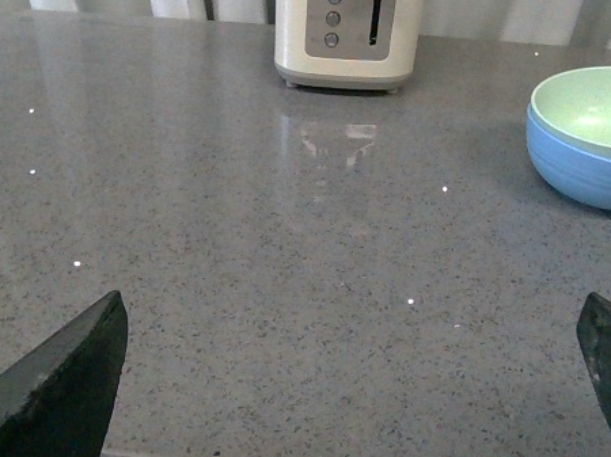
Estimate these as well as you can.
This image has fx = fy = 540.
**what is distance of pixel (549, 280) to the camera
Tell me briefly.**
In camera coordinates, pixel (549, 280) has a depth of 34.8 centimetres.

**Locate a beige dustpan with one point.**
This image doesn't seem to have a beige dustpan in it.

**Identify the one closer to the camera: pixel (241, 299) or pixel (448, 391). Answer in a sentence.**
Looking at pixel (241, 299) and pixel (448, 391), what sits nearer the lens is pixel (448, 391).

**Please tell me the depth of the blue bowl as seen from the camera. Answer in a sentence.**
The blue bowl has a depth from the camera of 37.4 centimetres.

